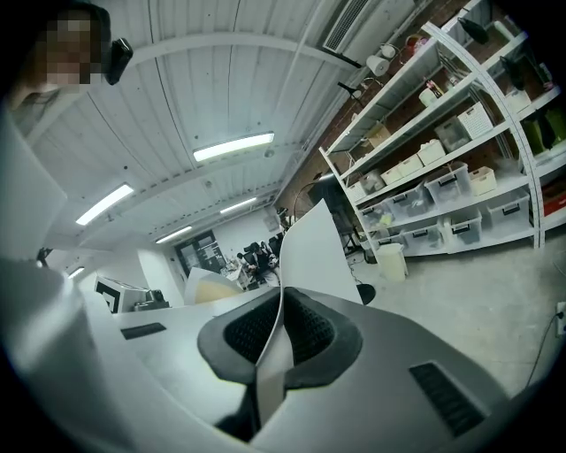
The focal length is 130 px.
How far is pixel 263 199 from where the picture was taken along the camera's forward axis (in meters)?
4.934

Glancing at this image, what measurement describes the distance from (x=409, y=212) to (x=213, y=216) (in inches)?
197.55

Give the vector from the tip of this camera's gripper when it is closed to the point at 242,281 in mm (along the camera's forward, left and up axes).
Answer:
(3473, 1242, -1709)

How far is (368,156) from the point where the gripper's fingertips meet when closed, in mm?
1777

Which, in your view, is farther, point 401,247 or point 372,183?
point 372,183

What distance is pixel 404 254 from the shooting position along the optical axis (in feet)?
4.324

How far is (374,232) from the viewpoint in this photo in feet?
6.046

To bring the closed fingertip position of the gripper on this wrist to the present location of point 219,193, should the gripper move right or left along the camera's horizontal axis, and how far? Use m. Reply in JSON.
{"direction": "left", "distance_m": 1.815}

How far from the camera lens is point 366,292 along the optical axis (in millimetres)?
1348

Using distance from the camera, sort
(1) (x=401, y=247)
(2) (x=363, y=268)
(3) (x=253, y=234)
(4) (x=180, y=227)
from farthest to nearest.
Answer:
1. (3) (x=253, y=234)
2. (4) (x=180, y=227)
3. (2) (x=363, y=268)
4. (1) (x=401, y=247)

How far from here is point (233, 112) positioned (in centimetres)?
149.7

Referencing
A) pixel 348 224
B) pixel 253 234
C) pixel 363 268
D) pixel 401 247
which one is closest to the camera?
pixel 401 247

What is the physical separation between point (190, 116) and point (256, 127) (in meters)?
1.049

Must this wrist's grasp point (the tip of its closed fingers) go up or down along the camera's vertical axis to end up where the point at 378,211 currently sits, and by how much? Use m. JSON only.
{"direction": "up", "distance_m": 0.168}

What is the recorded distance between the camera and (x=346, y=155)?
2.156 metres

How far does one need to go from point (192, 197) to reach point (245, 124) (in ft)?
7.218

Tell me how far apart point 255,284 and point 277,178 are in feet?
10.736

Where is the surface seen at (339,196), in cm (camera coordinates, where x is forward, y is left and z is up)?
(235.7, -96.7, 43.2)

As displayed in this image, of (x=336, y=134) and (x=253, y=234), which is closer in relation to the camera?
(x=336, y=134)

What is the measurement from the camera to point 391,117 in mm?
1216

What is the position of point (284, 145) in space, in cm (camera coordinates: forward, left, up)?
(280.5, 4.4, 168.3)

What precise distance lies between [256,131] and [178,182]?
64.20 inches

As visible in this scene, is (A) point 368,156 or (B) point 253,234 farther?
(B) point 253,234

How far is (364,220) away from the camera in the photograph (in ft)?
5.578

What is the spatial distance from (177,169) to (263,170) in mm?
2098

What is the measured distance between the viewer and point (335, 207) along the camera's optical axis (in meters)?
2.498

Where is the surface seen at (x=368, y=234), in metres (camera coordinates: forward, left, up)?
(1.739, -1.163, -0.193)
